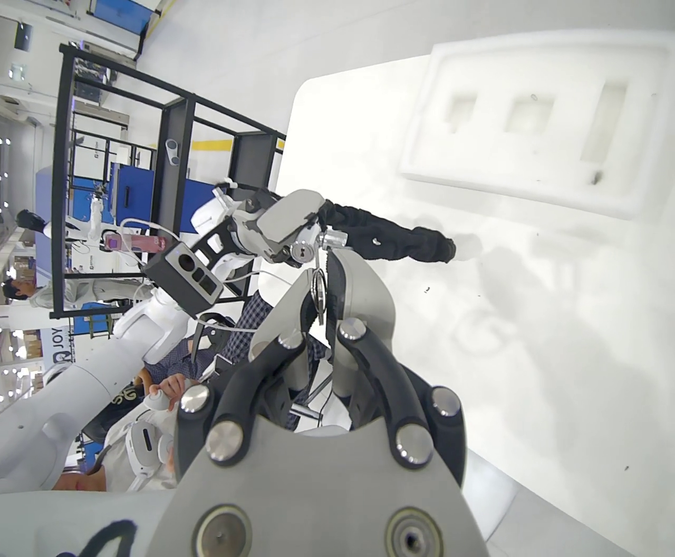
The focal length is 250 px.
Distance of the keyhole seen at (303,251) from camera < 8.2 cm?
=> Nope
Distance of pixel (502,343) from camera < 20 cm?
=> Nope
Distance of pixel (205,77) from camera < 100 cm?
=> Nope
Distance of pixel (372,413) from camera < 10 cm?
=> Yep
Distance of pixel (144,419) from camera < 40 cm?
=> Nope
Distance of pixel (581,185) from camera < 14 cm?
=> Nope
